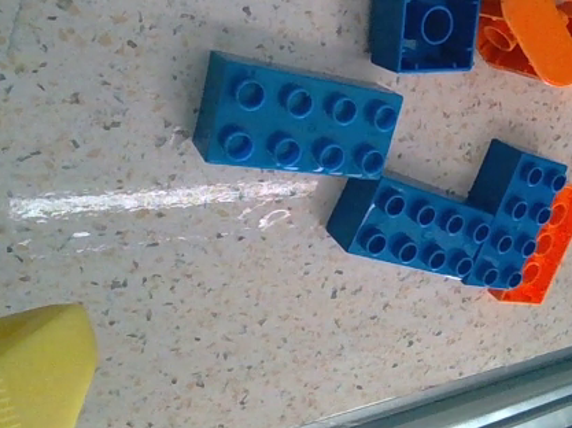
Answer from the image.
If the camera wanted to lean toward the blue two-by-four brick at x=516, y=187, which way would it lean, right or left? right
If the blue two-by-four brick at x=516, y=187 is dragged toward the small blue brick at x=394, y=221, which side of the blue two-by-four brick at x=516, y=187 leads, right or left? left
